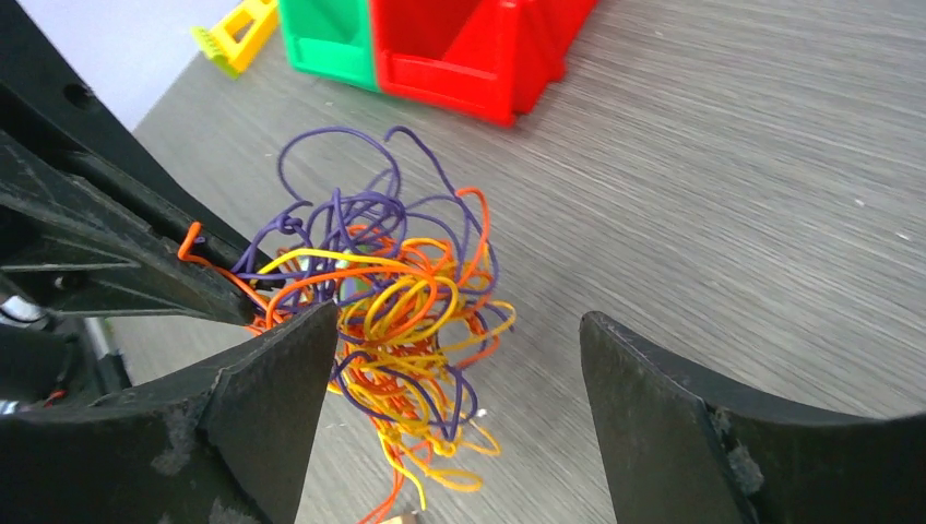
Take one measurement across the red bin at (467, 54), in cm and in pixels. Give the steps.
True size ~ 13.0 cm
Edges: (376, 62), (564, 62)
Apparent size = 564 - 376 = 188 px
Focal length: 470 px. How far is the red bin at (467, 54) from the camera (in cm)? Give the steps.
Distance = focal length * true size / apparent size = 470 * 13.0 / 188 = 32.5 cm
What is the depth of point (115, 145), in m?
0.144
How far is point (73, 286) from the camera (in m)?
0.165
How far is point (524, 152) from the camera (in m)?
0.304
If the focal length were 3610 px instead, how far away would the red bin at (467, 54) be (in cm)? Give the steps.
Distance = focal length * true size / apparent size = 3610 * 13.0 / 188 = 249.6 cm
